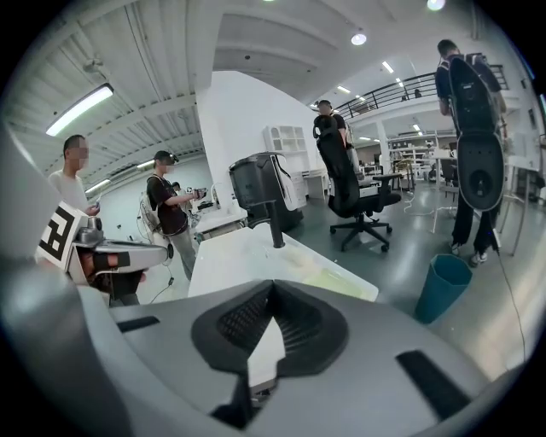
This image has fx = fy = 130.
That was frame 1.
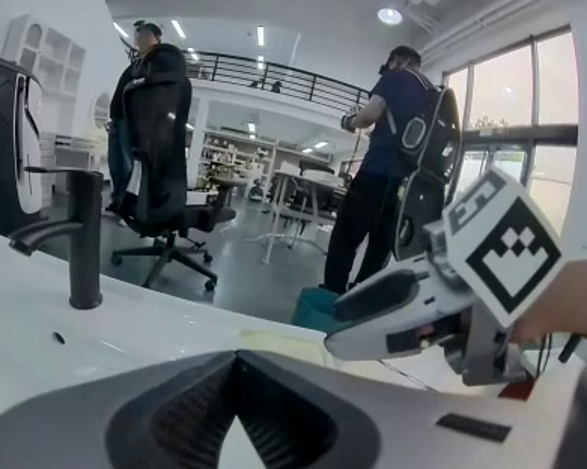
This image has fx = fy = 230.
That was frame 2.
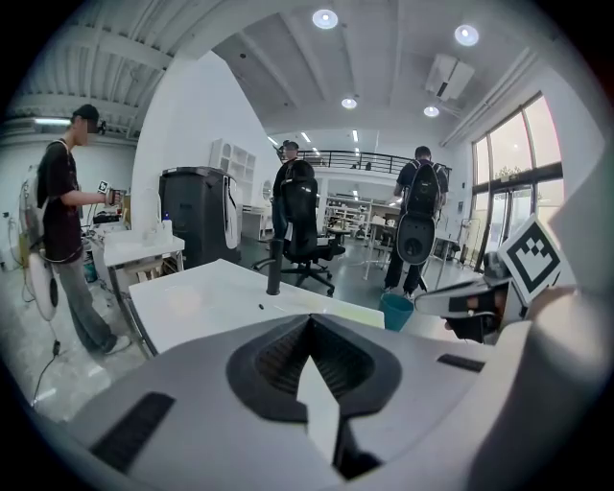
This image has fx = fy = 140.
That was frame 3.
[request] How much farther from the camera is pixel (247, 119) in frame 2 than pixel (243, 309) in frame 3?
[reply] 5114 mm
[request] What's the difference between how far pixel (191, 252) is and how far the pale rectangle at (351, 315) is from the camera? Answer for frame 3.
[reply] 669 mm
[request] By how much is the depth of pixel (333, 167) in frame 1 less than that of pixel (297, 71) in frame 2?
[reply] 4193 mm
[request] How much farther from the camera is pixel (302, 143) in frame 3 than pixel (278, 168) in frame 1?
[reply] 4376 mm
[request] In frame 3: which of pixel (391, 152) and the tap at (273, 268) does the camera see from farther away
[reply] pixel (391, 152)
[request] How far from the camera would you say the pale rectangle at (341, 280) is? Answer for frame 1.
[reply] 251 mm
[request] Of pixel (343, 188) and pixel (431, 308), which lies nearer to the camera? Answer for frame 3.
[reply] pixel (431, 308)
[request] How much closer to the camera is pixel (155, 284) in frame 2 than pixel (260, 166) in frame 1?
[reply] 362 mm
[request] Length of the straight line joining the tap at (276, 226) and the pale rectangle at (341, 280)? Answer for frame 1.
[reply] 267 mm
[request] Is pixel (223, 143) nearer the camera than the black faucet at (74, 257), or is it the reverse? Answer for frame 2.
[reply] the black faucet at (74, 257)
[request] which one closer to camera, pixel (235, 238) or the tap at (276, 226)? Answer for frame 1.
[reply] the tap at (276, 226)
